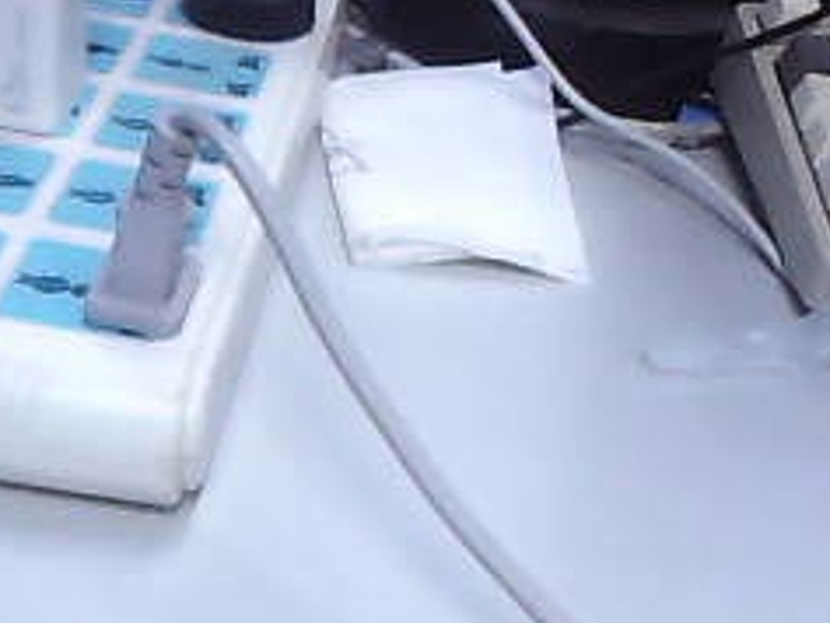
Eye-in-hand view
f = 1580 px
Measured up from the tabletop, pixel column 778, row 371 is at 0 mm.
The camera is 216 mm above the tabletop.
